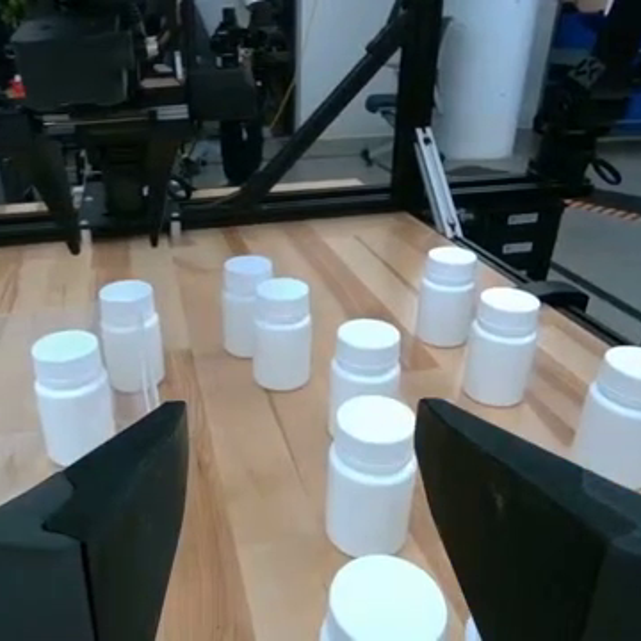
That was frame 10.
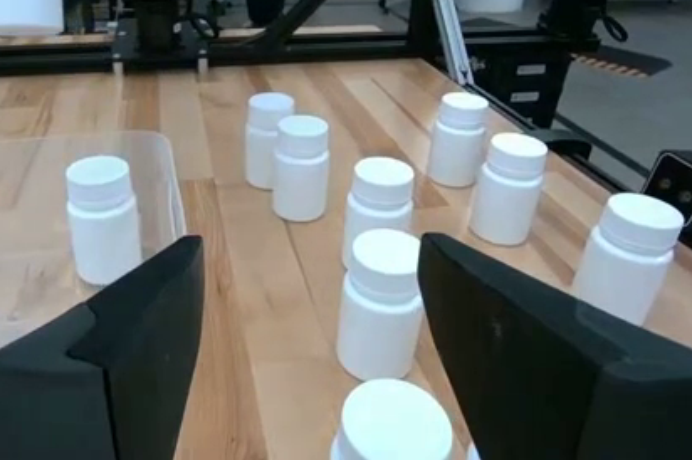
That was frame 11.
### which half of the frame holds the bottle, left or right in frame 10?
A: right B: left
A: right

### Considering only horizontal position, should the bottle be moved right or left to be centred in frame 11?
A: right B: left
B: left

